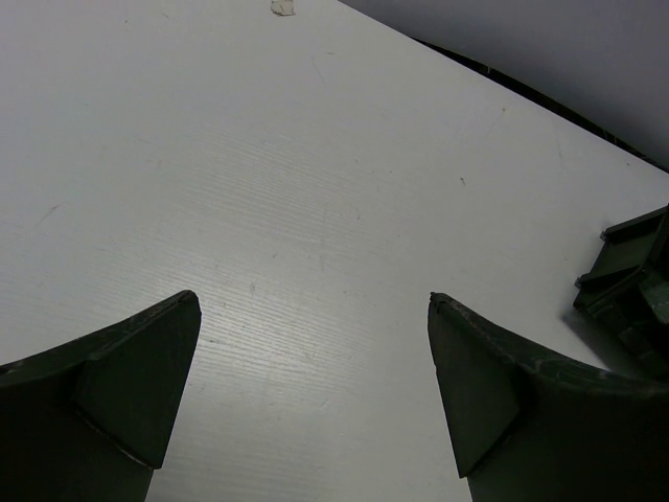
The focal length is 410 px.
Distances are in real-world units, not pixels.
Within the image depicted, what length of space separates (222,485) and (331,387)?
103 mm

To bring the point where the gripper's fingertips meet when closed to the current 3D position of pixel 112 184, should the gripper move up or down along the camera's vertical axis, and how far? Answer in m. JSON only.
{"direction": "up", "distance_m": 0.071}

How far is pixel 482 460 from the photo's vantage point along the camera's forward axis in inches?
3.80

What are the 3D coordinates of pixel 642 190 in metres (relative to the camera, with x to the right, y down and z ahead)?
(0.435, -0.088, 0.559)

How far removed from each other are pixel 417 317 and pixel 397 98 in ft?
0.79

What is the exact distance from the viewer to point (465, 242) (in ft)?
1.37

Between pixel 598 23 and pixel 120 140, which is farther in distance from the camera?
pixel 598 23

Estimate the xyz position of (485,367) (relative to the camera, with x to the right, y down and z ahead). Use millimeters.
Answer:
(37, 26, 95)

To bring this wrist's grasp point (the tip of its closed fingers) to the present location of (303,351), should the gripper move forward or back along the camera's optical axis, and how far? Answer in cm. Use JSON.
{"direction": "forward", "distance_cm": 17.5}

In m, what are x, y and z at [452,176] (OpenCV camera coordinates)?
(0.135, -0.085, 0.441)

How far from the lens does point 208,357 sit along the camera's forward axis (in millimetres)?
298

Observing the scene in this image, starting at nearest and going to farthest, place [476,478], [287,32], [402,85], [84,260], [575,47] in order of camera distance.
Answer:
[476,478], [84,260], [287,32], [402,85], [575,47]

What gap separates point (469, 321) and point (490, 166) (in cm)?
40.5

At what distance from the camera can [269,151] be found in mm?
372

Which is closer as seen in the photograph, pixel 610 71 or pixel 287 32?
pixel 287 32

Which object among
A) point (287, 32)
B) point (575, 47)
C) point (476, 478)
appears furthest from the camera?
point (575, 47)

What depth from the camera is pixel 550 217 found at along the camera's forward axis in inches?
18.72

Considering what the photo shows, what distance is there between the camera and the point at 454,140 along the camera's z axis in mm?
460

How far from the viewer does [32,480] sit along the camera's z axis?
2.73 inches

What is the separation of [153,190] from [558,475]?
1.058ft

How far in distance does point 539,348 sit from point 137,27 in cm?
41.8

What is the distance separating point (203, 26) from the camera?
1.286 feet

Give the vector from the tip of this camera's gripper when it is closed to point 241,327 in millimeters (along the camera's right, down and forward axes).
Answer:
(-59, 39, 164)

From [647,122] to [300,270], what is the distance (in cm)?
56.3

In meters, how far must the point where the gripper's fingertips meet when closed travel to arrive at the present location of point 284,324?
0.18

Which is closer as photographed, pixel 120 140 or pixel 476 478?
pixel 476 478

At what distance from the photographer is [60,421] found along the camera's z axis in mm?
72
